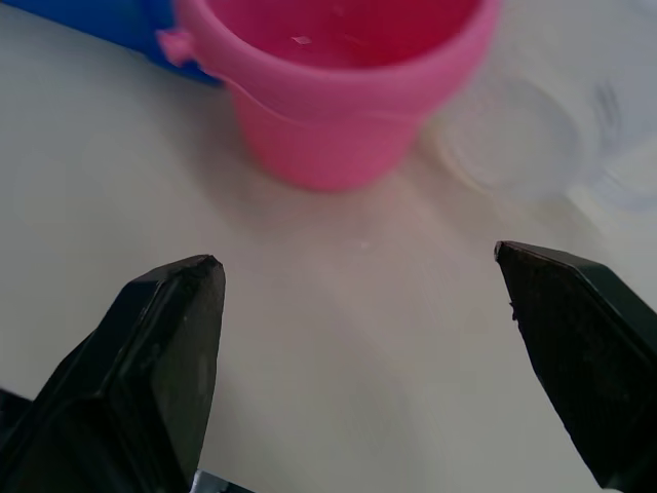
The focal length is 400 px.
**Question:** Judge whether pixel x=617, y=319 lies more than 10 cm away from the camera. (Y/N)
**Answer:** N.

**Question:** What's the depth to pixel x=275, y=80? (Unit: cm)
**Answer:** 12.3 cm.

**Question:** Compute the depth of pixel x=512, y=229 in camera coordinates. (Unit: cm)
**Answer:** 21.0 cm.

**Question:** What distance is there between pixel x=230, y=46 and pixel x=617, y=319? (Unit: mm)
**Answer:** 123 mm.

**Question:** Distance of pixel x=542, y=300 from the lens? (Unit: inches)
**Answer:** 3.1 in.

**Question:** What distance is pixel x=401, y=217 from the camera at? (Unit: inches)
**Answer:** 8.3 in.

